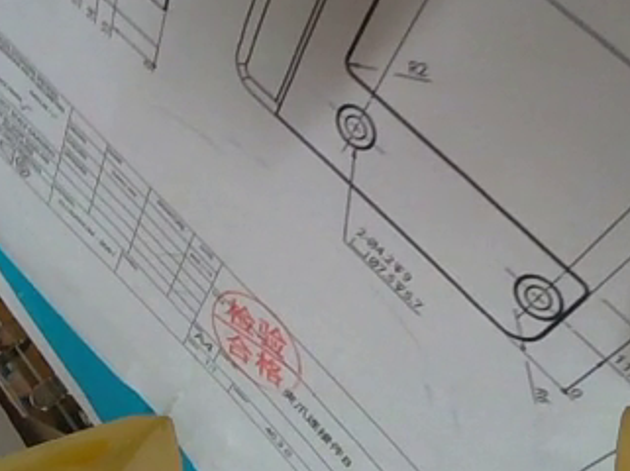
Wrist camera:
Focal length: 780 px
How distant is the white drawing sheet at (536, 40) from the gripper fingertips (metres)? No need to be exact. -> 0.05
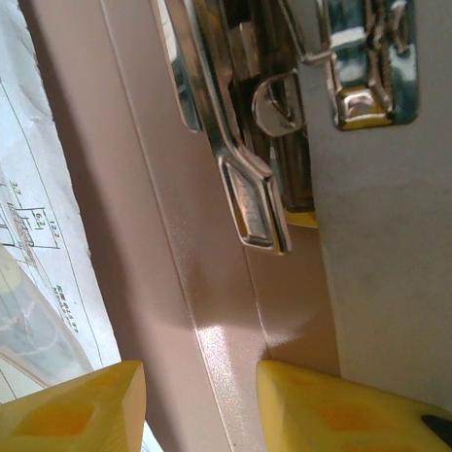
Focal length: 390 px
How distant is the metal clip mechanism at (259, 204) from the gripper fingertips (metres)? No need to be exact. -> 0.05
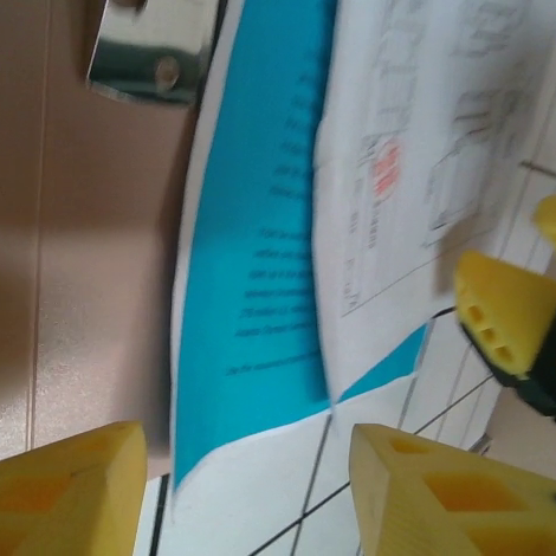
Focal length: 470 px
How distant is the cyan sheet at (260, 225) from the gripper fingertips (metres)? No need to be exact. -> 0.07
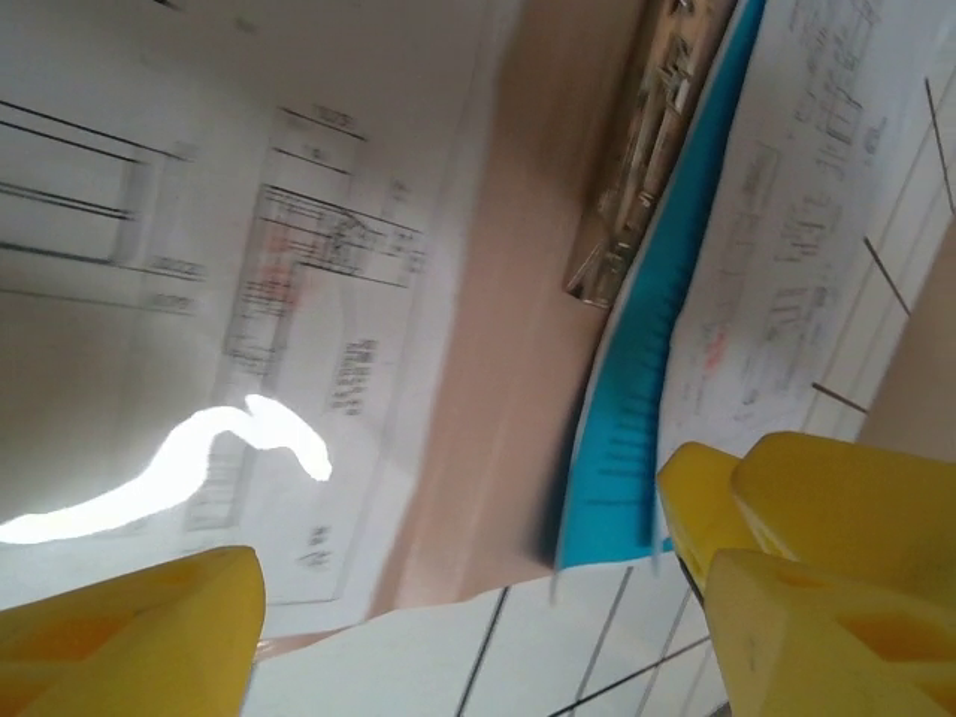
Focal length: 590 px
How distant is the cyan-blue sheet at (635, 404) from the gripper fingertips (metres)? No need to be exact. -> 0.15
